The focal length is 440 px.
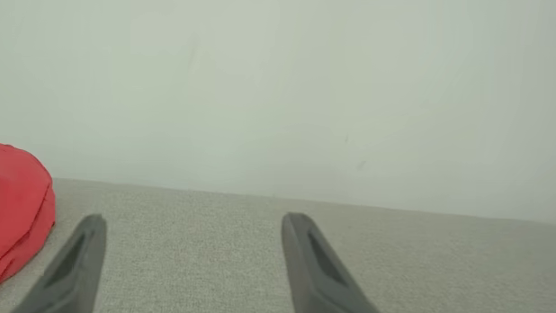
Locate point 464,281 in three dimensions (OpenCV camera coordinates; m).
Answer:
(0.157, 0.108, 0.390)

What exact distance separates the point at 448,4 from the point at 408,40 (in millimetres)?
62

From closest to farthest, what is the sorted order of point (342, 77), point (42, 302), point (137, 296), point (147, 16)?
point (42, 302), point (137, 296), point (147, 16), point (342, 77)

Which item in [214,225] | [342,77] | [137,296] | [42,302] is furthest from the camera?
[342,77]

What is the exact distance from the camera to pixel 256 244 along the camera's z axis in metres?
0.376

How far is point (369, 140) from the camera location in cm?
66.8

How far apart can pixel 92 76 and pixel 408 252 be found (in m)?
0.438

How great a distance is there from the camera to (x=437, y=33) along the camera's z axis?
0.638 meters

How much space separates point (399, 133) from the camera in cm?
67.3

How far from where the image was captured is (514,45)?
664 mm

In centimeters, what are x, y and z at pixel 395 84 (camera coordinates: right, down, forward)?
(15.6, -9.5, 64.9)

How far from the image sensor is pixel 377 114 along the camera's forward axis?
658mm

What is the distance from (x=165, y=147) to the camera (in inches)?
24.04

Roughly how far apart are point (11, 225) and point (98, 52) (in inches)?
12.82

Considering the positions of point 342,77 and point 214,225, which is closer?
point 214,225

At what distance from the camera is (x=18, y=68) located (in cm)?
53.8

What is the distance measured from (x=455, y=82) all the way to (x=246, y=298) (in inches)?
19.18

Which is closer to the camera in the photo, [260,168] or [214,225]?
[214,225]

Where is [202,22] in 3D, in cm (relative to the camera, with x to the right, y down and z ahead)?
(-9.6, -17.1, 57.2)

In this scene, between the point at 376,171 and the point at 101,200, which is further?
the point at 376,171

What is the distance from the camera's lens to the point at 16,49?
532 mm

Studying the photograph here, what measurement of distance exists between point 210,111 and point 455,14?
339 mm

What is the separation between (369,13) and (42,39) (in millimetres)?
421
